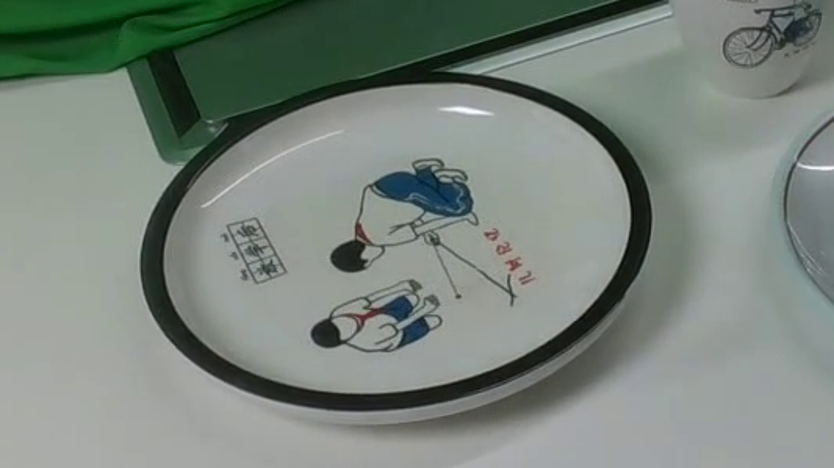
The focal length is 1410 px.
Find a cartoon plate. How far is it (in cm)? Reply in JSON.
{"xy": [395, 249], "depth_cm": 53.6}
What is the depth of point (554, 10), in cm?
66.3
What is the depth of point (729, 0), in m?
0.550
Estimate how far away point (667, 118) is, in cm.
59.5
